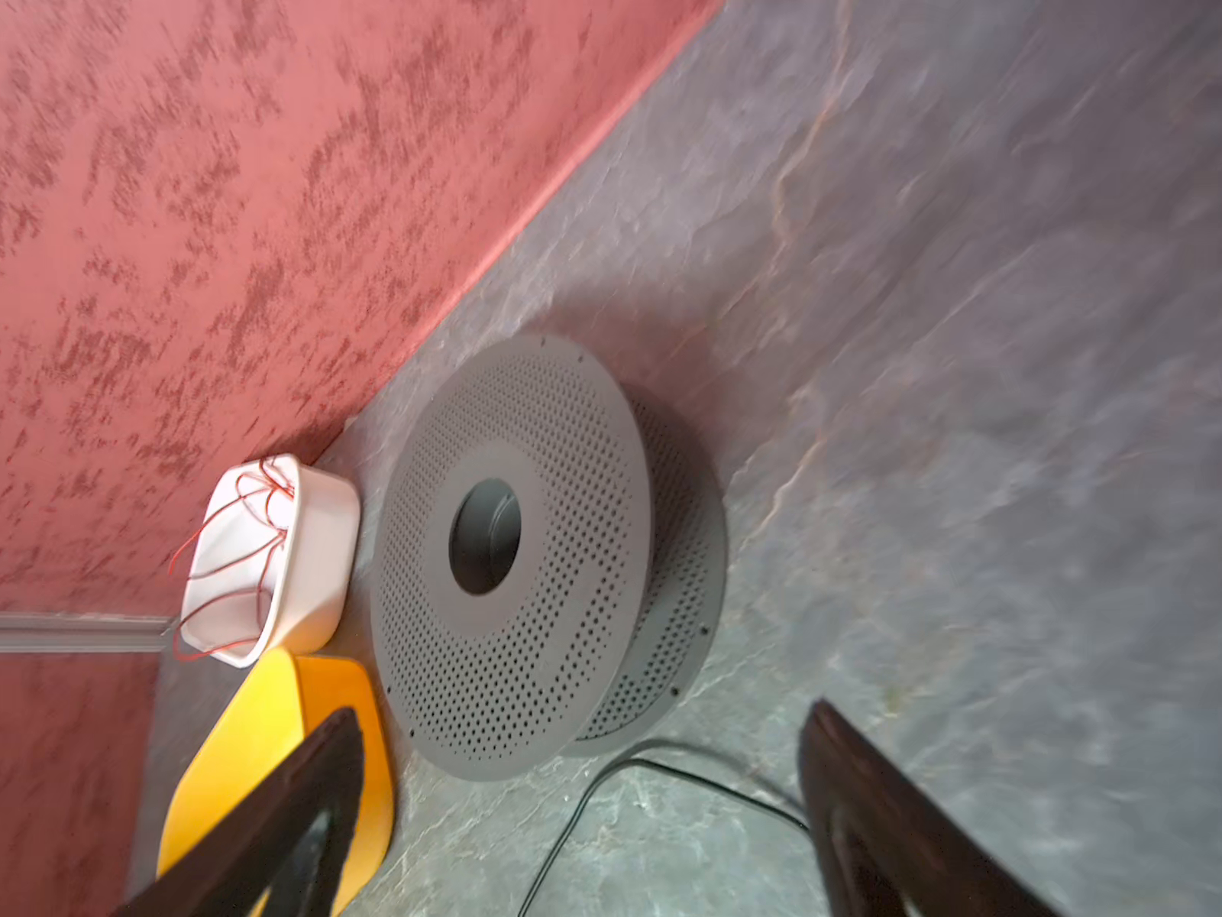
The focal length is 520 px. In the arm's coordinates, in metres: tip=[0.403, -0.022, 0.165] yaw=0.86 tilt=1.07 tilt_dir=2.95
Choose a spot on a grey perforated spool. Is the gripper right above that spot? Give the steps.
Grey perforated spool: pixel (503, 632)
Where the gripper would land: (833, 704)
Error right in the picture ≈ -0.116 m
Error up in the picture ≈ 0.028 m
Picture right, in the arm's axes = (cos(yaw), sin(yaw)) = (cos(0.86), sin(0.86)) = (0.652, 0.758)
Picture up, in the arm's axes = (-sin(yaw), cos(yaw)) = (-0.758, 0.652)
Move = error right × picture right + error up × picture up = -0.116 × (0.652, 0.758) + 0.028 × (-0.758, 0.652) = (-0.097, -0.070) m
Target = tip + move = (0.403, -0.022) + (-0.097, -0.070) = (0.306, -0.092) m
Distance to move = √((-0.097)² + (-0.070)²) = 0.120 m
Lined up (within 0.02 m)? 0.120 ≥ 0.02, so no
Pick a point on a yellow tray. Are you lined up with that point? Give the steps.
Yellow tray: pixel (295, 689)
Where the gripper would land: (833, 704)
Error right in the picture ≈ -0.316 m
Error up in the picture ≈ 0.005 m
Picture right, in the arm's axes = (cos(yaw), sin(yaw)) = (cos(0.86), sin(0.86)) = (0.652, 0.758)
Picture up, in the arm's axes = (-sin(yaw), cos(yaw)) = (-0.758, 0.652)
Move = error right × picture right + error up × picture up = -0.316 × (0.652, 0.758) + 0.005 × (-0.758, 0.652) = (-0.210, -0.236) m
Target = tip + move = (0.403, -0.022) + (-0.210, -0.236) = (0.193, -0.258) m
Distance to move = √((-0.210)² + (-0.236)²) = 0.316 m
Lined up (within 0.02 m)? 0.316 ≥ 0.02, so no
